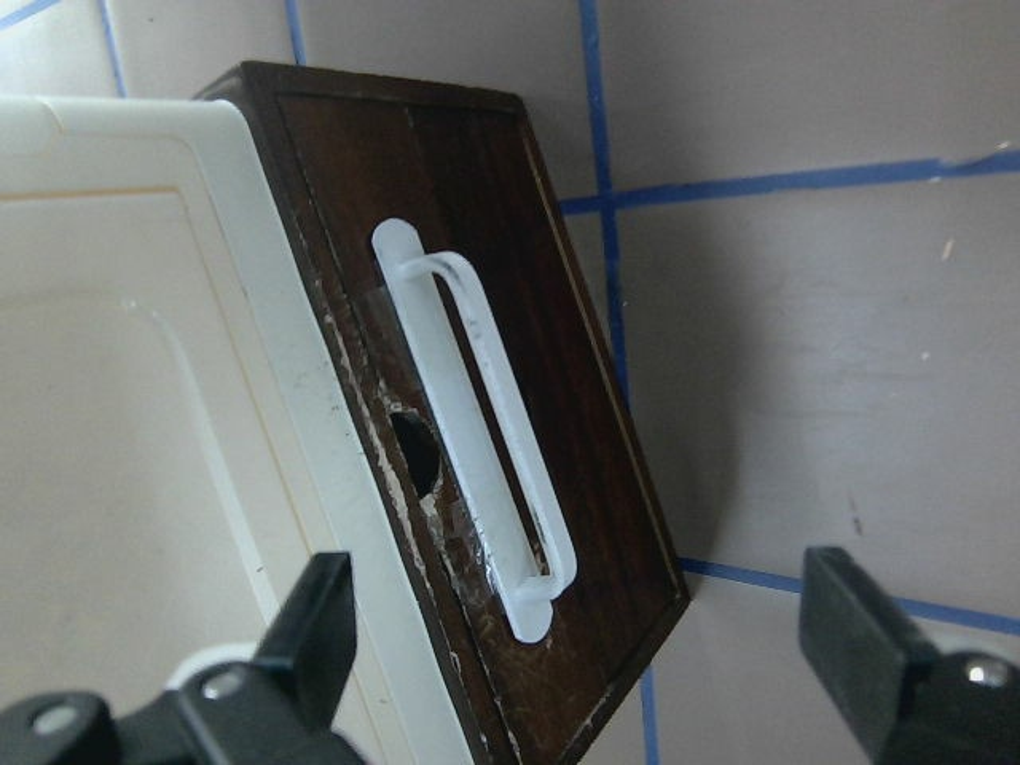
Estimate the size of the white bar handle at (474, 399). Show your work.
Actual size ≈ 19.6 cm
Edges: (415, 230), (551, 620)
Size in the image = √((551 − 415)² + (620 − 230)²) = 413 px
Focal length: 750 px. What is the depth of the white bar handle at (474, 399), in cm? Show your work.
Depth = focal length × actual size / size in the image = 750 × 19.6 / 413 = 35.6 cm
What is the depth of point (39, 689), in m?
0.203
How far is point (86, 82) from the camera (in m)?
0.684
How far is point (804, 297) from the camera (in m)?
0.397
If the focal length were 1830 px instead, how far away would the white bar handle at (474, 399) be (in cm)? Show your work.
Depth = focal length × actual size / size in the image = 1830 × 19.6 / 413 = 86.8 cm
